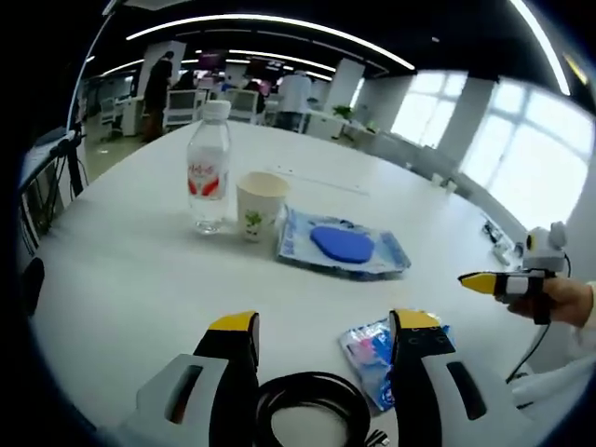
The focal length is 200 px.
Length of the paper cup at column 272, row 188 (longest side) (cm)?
I'd say 9.6 centimetres.
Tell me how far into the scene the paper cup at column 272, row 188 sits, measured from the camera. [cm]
Around 26.2 centimetres.
